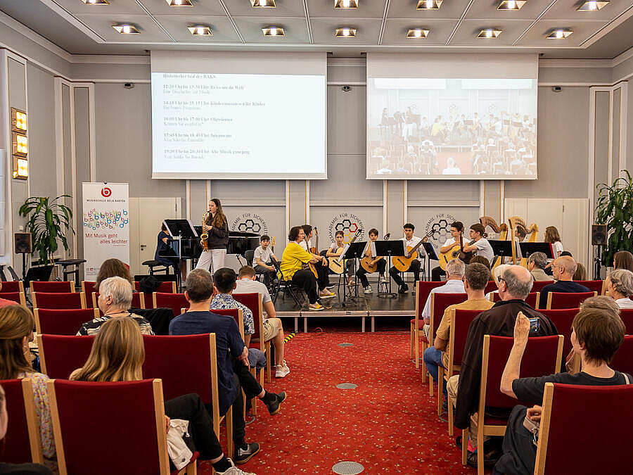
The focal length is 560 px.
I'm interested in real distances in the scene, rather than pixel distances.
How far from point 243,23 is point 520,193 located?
619cm

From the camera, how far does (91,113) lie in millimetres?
11163

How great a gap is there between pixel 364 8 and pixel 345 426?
22.2 feet

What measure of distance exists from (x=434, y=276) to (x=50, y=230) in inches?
251

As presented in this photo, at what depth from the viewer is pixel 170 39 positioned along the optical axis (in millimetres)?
10125

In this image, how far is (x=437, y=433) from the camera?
146 inches

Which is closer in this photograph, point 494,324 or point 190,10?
point 494,324

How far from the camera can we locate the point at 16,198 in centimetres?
931

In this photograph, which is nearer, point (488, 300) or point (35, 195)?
point (488, 300)

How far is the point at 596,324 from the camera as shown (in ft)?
7.01

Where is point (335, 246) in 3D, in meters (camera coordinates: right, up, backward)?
(0.32, -0.15, -9.41)

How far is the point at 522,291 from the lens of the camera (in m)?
3.11

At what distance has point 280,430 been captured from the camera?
3833 mm

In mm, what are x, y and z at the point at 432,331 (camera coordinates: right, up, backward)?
(921, -739, -4341)

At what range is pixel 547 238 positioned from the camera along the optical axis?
803 cm

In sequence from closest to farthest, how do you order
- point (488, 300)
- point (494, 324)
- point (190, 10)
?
point (494, 324) → point (488, 300) → point (190, 10)

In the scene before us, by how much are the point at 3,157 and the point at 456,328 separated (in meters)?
8.09

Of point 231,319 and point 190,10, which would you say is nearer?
point 231,319

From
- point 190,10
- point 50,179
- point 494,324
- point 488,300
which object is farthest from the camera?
point 50,179

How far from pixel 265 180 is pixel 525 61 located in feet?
18.3

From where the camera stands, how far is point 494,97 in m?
10.6

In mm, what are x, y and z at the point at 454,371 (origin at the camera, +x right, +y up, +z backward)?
(918, -891, -3635)

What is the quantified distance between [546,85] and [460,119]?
1919mm
